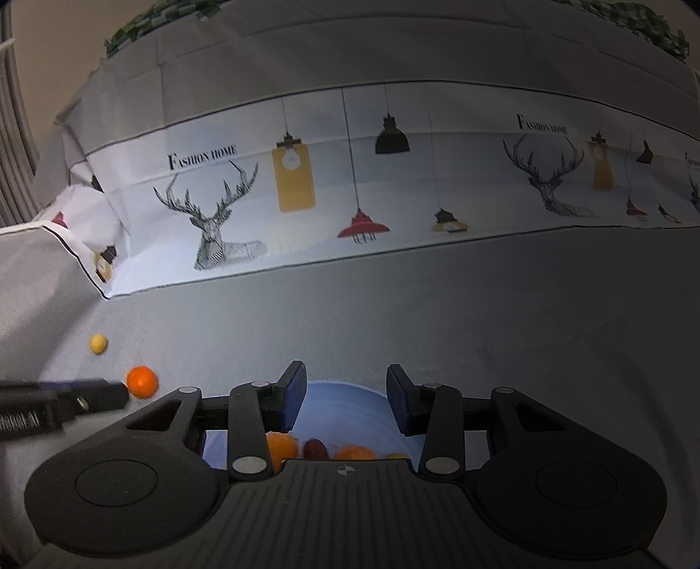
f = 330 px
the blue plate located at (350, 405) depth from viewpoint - 271 millimetres
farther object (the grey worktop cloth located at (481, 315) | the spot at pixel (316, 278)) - the spot at pixel (316, 278)
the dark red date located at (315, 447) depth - 238 millimetres
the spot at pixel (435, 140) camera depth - 481 millimetres
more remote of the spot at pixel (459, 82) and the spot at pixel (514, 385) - the spot at pixel (459, 82)
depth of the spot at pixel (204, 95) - 437 millimetres
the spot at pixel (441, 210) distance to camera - 509 millimetres
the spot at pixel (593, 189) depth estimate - 495 millimetres
